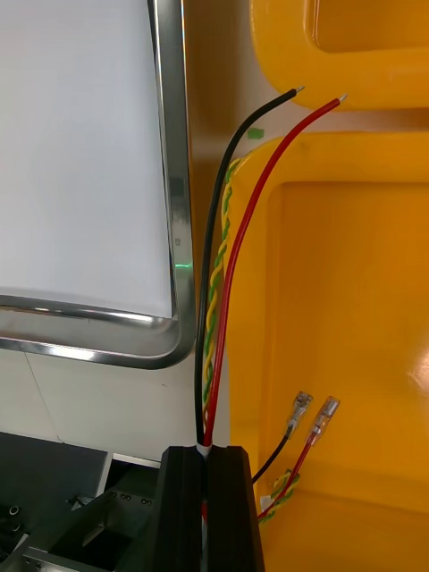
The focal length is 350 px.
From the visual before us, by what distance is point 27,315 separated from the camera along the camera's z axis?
256 mm

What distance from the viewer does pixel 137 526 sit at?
1.750 feet

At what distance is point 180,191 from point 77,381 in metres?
0.207

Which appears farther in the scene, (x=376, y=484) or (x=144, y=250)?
(x=376, y=484)

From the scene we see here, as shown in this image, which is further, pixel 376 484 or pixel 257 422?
pixel 376 484

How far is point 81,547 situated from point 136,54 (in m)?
0.576

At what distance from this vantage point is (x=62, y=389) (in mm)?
309

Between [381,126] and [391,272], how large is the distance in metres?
0.075

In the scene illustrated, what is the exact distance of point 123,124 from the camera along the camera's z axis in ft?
0.606

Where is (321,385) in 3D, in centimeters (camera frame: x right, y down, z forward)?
(7.8, 6.8, 23.9)

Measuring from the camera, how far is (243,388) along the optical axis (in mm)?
168

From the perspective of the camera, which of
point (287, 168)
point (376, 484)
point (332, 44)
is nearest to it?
point (287, 168)

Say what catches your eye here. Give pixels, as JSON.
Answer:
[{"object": "cables", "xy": [213, 301]}]

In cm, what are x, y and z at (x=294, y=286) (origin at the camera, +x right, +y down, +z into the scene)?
(5.2, 0.0, 20.9)

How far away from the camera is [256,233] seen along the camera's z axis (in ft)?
0.427

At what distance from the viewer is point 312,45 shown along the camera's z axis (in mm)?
98

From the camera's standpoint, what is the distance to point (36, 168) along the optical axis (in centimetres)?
20.9
